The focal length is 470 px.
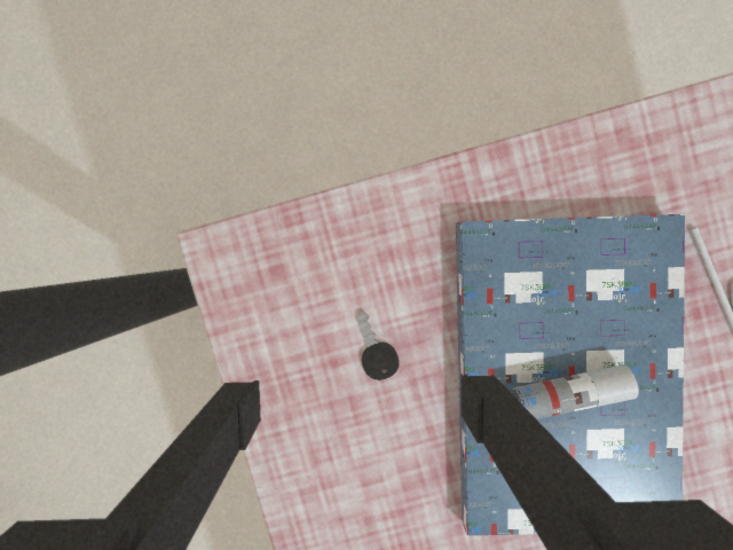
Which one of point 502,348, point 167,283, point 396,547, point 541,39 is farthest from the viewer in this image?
point 541,39

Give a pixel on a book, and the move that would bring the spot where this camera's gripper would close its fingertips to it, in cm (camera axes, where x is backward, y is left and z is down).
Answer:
[570, 327], offset (-13.6, -13.2, -1.0)

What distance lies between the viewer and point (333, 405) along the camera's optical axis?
0.322 meters

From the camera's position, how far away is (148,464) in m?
1.251

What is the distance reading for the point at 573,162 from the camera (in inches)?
12.22

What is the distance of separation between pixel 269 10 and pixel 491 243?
3.711ft

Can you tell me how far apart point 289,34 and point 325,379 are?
43.37 inches

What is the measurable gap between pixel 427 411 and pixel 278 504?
12.2cm

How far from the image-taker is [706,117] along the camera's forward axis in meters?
0.308

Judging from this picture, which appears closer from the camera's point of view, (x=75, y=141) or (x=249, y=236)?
(x=249, y=236)

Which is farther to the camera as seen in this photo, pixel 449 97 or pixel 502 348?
pixel 449 97

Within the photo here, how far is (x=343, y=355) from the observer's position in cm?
31.9

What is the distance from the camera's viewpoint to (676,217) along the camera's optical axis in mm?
296

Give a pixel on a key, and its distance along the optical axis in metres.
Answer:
(377, 353), 0.316 metres

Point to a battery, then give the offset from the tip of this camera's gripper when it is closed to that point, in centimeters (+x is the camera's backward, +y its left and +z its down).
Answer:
(577,392), offset (-11.8, -12.9, 2.8)

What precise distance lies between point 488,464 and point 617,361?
0.349 feet

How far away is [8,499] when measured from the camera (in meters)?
1.259

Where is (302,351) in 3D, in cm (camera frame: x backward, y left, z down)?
(-31.9, 4.3, 5.2)

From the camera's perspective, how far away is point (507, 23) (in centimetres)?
117.4

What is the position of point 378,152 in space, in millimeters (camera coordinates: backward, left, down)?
(-1196, -31, -309)
